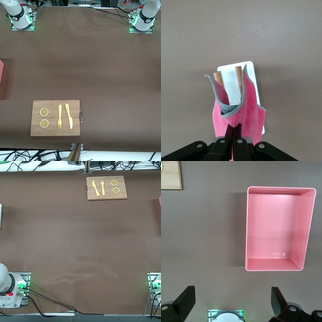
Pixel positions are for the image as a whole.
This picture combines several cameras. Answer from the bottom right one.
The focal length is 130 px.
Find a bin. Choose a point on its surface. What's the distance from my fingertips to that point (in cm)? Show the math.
Where the fingertips would meet: pixel (234, 289), depth: about 16.4 cm
Bin: pixel (279, 228), depth: about 58.2 cm
Ahead = object depth - fingertip depth = 58.2 - 16.4 = 41.8 cm
Right of the fingertips: about 17.5 cm
Down from the fingertips: about -12.2 cm
Straight-line distance = sqrt(ahead^2 + right^2 + down^2) = sqrt(41.8^2 + 17.5^2 + (-12.2)^2) = 46.9 cm
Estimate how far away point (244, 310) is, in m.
0.71
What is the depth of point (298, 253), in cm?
56.4
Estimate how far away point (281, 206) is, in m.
0.55
